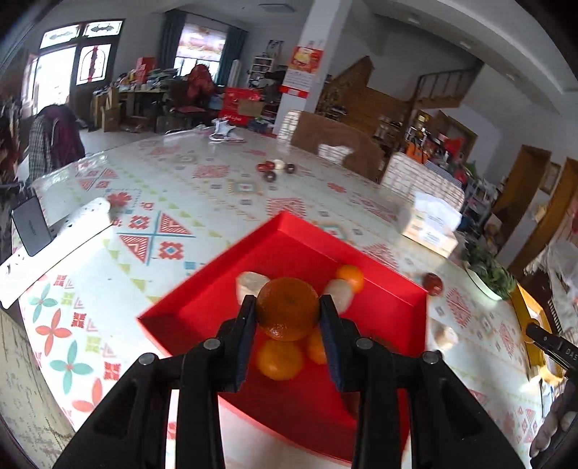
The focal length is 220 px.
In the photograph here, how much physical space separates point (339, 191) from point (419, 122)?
2751 millimetres

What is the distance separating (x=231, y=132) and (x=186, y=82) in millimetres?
2988

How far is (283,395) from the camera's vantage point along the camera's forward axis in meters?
0.152

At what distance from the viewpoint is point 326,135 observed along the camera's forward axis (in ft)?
2.878

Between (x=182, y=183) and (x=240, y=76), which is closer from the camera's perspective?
(x=182, y=183)

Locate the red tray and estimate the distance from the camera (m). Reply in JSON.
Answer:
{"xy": [202, 285], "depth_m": 0.206}

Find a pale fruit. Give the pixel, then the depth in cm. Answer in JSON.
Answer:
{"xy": [445, 336], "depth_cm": 22.4}

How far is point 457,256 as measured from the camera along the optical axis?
0.469 m

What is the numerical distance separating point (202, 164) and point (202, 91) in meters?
3.277

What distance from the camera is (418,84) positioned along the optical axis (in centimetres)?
291.8

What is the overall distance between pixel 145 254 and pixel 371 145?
91.9cm

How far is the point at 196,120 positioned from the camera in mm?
2805

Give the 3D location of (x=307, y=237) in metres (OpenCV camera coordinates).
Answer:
(0.027, -0.007, 0.310)

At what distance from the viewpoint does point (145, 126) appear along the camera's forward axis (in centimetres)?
271.6

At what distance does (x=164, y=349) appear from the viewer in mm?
125

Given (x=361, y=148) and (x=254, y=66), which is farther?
(x=254, y=66)

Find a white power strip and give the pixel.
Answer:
(54, 245)

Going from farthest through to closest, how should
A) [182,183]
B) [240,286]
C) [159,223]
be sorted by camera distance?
1. [182,183]
2. [159,223]
3. [240,286]

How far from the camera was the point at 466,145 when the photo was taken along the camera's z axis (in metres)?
3.221

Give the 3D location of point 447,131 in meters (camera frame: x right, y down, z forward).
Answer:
(3.268, -2.305, 3.275)
